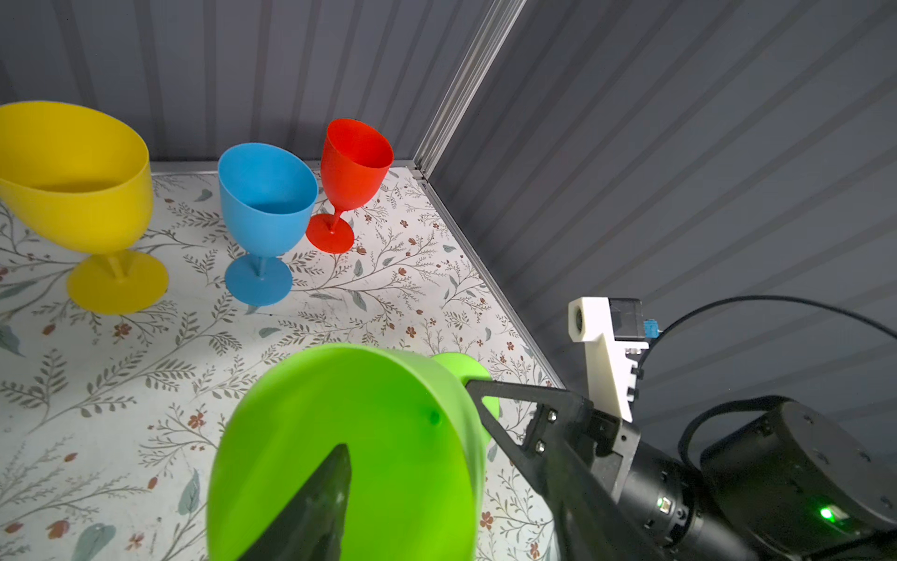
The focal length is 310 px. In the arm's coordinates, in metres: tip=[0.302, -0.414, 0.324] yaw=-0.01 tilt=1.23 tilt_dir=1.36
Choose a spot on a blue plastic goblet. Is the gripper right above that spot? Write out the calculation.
Blue plastic goblet: at (269, 185)
Spot straight below the gripper: (286, 539)
Offset right in the image ≈ -0.120 m
Offset up in the image ≈ 0.272 m
Image right, in the arm's axes = (cos(yaw), sin(yaw)) = (cos(-0.01), sin(-0.01)) = (1.000, -0.010)
Image up, in the arm's axes = (-sin(yaw), cos(yaw)) = (0.010, 1.000)
Move = offset right × image right + offset up × image up = -0.120 × (1.000, -0.010) + 0.272 × (0.010, 1.000) = (-0.117, 0.273) m
Goal = tip + move = (0.302, -0.414) + (-0.117, 0.273) = (0.185, -0.141) m
Distance to move = √((-0.117)² + 0.273²) = 0.297 m
Lined up (within 0.02 m)? 0.297 ≥ 0.02, so no
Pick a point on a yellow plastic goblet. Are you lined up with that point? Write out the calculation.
Yellow plastic goblet: at (76, 182)
Spot straight below the gripper: (286, 539)
Offset right in the image ≈ -0.247 m
Offset up in the image ≈ 0.214 m
Image right, in the arm's axes = (cos(yaw), sin(yaw)) = (cos(-0.01), sin(-0.01)) = (1.000, -0.010)
Image up, in the arm's axes = (-sin(yaw), cos(yaw)) = (0.010, 1.000)
Move = offset right × image right + offset up × image up = -0.247 × (1.000, -0.010) + 0.214 × (0.010, 1.000) = (-0.245, 0.216) m
Goal = tip + move = (0.302, -0.414) + (-0.245, 0.216) = (0.057, -0.198) m
Distance to move = √((-0.245)² + 0.216²) = 0.327 m
Lined up (within 0.02 m)? 0.327 ≥ 0.02, so no
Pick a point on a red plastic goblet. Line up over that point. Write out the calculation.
Red plastic goblet: at (362, 168)
Spot straight below the gripper: (286, 539)
Offset right in the image ≈ -0.037 m (measured parallel to the ground, though from here the point appears right of the landing spot)
Offset up in the image ≈ 0.312 m
Image right, in the arm's axes = (cos(yaw), sin(yaw)) = (cos(-0.01), sin(-0.01)) = (1.000, -0.010)
Image up, in the arm's axes = (-sin(yaw), cos(yaw)) = (0.010, 1.000)
Move = offset right × image right + offset up × image up = -0.037 × (1.000, -0.010) + 0.312 × (0.010, 1.000) = (-0.034, 0.312) m
Goal = tip + move = (0.302, -0.414) + (-0.034, 0.312) = (0.268, -0.102) m
Distance to move = √((-0.034)² + 0.312²) = 0.314 m
Already lined up (within 0.02 m)? 0.314 ≥ 0.02, so no
